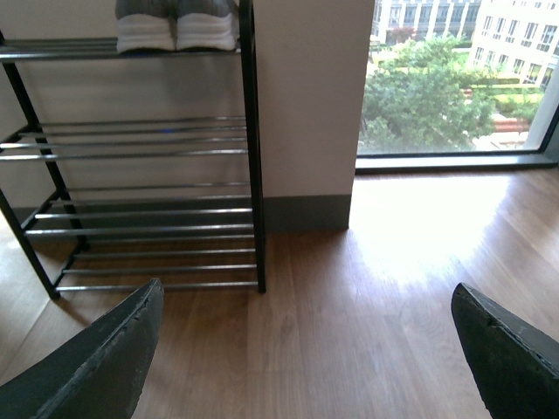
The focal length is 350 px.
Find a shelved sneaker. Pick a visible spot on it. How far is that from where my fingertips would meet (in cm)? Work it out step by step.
Where the fingertips would meet: pixel (306, 291), depth: about 10.0 cm
Shelved sneaker: pixel (144, 22), depth: about 48.1 cm
Forward = object depth - fingertip depth = 48.1 - 10.0 = 38.1 cm
Right of the fingertips: about -19.6 cm
Down from the fingertips: about -29.0 cm
Total distance = sqrt(forward^2 + right^2 + down^2) = sqrt(38.1^2 + (-19.6)^2 + (-29.0)^2) = 51.7 cm
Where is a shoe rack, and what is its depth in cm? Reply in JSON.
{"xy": [216, 248], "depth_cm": 90.9}
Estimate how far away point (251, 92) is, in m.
0.542
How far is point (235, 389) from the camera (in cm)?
60.1
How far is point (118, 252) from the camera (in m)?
0.903
